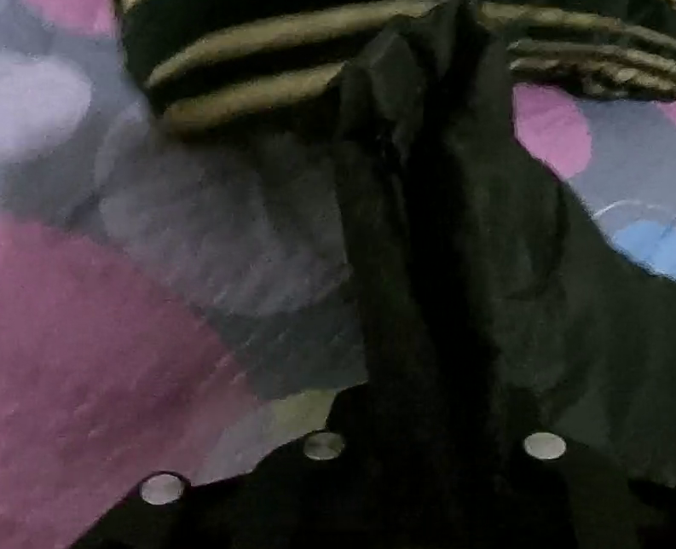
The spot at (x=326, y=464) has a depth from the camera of 3.2 inches.
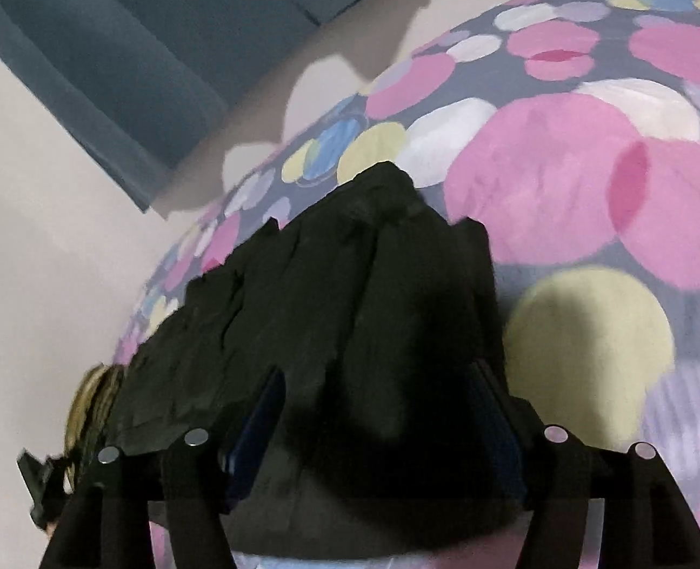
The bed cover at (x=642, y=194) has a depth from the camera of 5.2 inches.
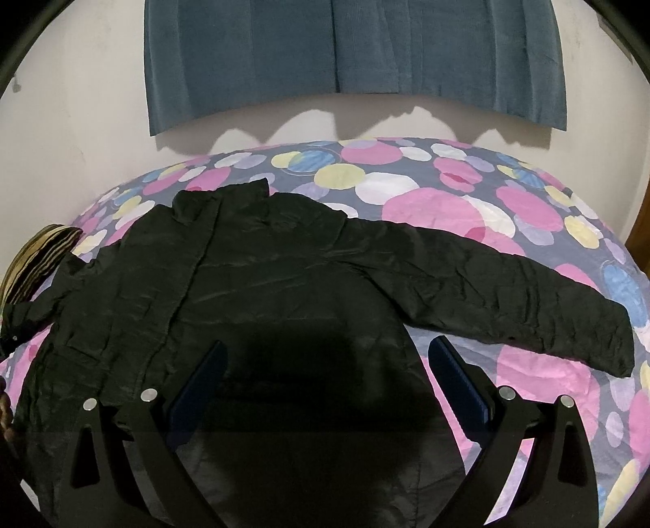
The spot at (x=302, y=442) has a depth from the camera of 5.6 inches.
